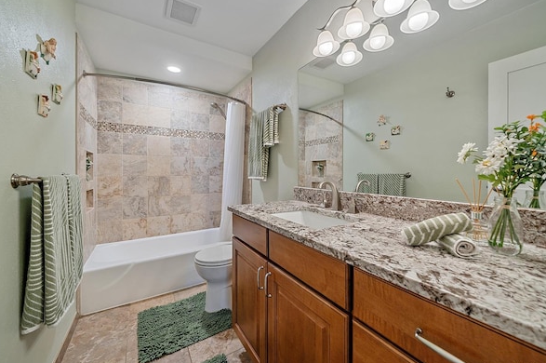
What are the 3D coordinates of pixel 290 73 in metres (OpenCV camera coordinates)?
(0.15, -0.91, 1.77)

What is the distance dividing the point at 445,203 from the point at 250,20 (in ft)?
6.41

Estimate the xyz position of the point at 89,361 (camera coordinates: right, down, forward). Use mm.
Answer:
(-1113, 1090, 1286)

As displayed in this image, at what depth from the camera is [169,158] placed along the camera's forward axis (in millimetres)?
2765

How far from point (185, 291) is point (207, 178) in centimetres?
150

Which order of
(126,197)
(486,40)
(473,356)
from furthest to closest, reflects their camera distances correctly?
(126,197) → (486,40) → (473,356)

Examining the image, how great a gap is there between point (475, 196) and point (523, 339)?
691 mm

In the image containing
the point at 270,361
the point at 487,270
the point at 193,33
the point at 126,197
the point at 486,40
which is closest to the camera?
the point at 487,270

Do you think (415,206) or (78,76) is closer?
(415,206)

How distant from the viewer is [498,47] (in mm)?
784

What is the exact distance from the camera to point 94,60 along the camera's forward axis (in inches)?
85.2

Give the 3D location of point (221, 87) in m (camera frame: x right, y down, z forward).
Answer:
(-0.70, -1.28, 2.85)

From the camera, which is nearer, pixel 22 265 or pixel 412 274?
pixel 412 274

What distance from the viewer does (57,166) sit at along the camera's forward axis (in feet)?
4.17

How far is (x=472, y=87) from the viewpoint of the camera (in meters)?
0.84

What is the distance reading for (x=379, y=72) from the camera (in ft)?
3.86

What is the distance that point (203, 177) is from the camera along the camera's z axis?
3.00 meters

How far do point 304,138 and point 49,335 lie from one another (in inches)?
76.8

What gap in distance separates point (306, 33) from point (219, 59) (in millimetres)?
973

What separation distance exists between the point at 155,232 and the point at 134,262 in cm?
87

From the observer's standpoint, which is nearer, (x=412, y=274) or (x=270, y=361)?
(x=412, y=274)

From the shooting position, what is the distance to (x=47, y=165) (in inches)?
44.9

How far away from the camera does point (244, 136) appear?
252 cm
